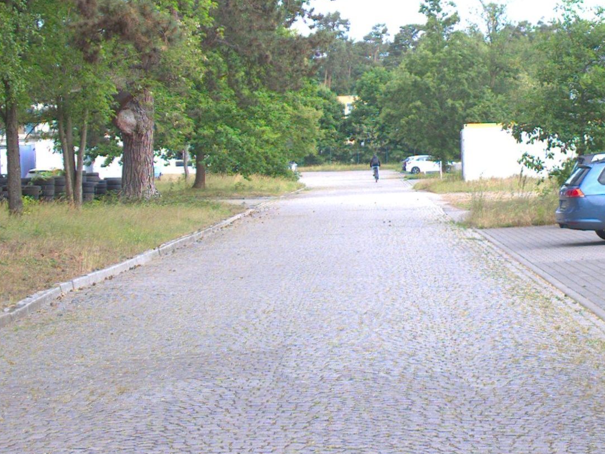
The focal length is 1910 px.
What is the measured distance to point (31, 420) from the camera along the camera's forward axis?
1163cm

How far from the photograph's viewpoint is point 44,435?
10969 millimetres

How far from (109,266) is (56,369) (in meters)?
12.4

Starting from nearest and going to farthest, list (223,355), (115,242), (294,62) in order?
1. (223,355)
2. (115,242)
3. (294,62)

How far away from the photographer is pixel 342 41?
6099 centimetres

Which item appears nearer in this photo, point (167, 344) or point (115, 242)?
point (167, 344)

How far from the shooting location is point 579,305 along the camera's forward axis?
20.4 meters

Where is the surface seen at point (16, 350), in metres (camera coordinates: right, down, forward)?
(-2.49, 1.07, 16.67)

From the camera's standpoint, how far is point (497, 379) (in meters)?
13.2

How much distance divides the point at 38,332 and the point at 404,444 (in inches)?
353

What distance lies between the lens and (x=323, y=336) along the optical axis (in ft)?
54.2

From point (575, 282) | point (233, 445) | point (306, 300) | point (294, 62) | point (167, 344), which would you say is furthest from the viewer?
point (294, 62)

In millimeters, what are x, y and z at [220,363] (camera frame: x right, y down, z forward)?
(-624, 1031, 14558)

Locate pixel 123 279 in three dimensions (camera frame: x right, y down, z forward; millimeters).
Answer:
(-2530, 731, 27020)

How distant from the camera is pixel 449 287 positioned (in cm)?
2278

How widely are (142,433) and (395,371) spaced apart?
132 inches

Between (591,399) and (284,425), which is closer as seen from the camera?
(284,425)

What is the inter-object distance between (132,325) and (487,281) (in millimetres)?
6800

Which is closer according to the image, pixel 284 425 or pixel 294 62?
pixel 284 425

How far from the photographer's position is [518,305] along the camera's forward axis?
19998 mm

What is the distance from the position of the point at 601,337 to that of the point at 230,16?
30869 mm

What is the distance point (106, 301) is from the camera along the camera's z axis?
2216cm

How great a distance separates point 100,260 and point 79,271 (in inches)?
103
